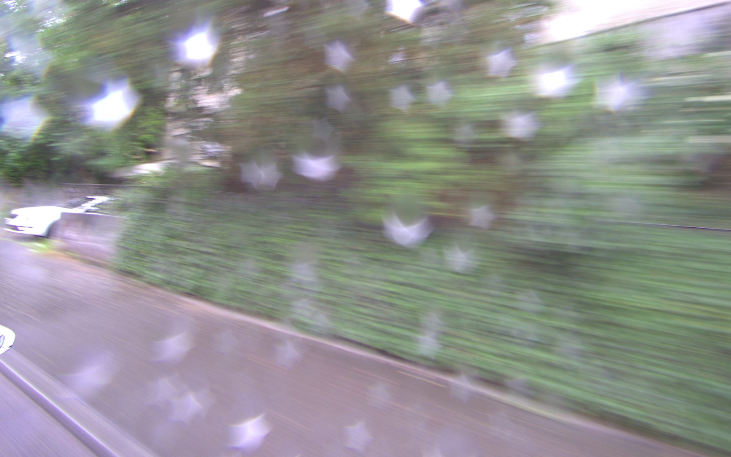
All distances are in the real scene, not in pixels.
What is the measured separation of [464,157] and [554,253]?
5.25 ft

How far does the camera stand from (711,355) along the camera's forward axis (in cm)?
296

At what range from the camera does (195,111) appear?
5.74m

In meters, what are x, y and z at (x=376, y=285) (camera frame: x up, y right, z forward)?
(-0.53, 0.11, 4.38)

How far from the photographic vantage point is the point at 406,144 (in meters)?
4.73

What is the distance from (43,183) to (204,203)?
14.2 metres

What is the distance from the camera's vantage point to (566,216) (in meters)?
2.93

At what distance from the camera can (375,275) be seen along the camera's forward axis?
14.7ft

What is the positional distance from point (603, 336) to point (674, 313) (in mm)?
544

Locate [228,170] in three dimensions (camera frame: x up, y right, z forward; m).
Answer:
(1.16, -2.45, 6.64)

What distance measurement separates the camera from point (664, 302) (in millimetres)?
3152

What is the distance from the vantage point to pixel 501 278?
375cm

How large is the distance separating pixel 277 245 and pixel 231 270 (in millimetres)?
907

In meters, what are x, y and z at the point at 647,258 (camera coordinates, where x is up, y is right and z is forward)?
(-0.17, 2.49, 3.34)

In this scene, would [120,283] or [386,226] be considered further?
[120,283]

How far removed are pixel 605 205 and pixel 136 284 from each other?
23.0ft

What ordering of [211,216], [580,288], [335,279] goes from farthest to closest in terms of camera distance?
1. [211,216]
2. [335,279]
3. [580,288]

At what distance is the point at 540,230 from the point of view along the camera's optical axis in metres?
3.26

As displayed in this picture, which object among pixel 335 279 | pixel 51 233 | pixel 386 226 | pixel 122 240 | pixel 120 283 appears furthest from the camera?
pixel 51 233

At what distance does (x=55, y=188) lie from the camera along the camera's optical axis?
1559 centimetres

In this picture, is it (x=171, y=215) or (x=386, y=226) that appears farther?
(x=171, y=215)

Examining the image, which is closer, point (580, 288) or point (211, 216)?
point (580, 288)

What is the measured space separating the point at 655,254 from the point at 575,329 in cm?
94
